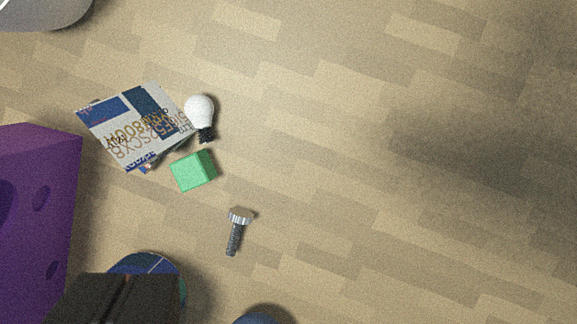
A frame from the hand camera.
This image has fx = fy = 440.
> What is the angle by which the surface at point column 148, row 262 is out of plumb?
0 deg
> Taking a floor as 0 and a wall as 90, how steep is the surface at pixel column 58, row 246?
90 deg
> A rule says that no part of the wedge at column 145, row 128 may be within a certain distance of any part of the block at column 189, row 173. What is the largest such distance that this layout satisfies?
7 mm
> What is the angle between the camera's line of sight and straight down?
14 deg
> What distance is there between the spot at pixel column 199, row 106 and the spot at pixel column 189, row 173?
49 mm
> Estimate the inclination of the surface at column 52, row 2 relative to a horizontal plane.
87 deg
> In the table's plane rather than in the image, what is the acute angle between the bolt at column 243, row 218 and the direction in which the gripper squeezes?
75 deg
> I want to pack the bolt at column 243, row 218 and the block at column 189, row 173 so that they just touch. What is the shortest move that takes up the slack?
26 mm
